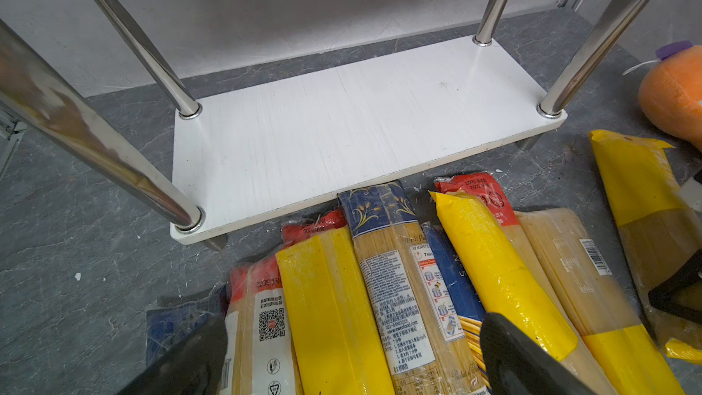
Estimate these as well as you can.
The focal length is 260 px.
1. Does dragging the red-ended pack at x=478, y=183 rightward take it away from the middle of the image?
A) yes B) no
A) yes
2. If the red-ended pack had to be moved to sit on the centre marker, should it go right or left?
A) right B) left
B) left
